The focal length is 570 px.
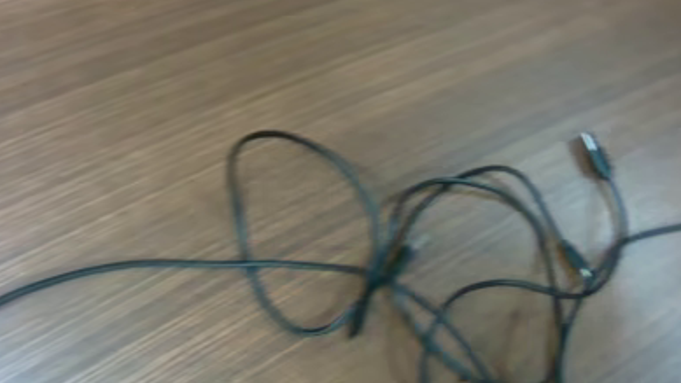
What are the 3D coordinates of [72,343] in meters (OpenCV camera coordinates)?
(-0.133, 0.076, 0.283)

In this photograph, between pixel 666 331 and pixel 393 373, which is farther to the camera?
pixel 666 331

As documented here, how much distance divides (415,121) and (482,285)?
0.365 feet

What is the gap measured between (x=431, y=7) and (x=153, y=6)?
18.1 centimetres

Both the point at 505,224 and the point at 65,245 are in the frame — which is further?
the point at 505,224

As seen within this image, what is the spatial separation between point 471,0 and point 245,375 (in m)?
0.292

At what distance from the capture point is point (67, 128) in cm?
31.4

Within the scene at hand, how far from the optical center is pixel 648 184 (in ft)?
1.284

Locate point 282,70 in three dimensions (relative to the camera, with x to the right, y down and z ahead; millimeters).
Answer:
(-35, -74, 354)

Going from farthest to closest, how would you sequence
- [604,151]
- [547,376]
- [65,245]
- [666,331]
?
[604,151]
[666,331]
[547,376]
[65,245]

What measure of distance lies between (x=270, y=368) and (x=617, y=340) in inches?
8.63

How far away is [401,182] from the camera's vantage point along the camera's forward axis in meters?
0.349

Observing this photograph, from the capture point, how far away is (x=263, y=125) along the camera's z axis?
0.340 meters

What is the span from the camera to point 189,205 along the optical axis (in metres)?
0.316

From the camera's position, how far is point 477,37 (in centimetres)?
39.5

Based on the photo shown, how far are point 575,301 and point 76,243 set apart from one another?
0.964ft

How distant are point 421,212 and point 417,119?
6.2 cm

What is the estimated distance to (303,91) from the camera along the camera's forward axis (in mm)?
353

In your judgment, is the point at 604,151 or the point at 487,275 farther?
the point at 604,151

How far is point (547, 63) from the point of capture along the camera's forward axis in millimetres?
402

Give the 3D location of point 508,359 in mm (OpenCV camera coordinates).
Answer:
(100, 100, 330)

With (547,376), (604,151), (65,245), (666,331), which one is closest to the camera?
(65,245)

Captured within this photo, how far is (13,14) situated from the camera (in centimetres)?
32.7
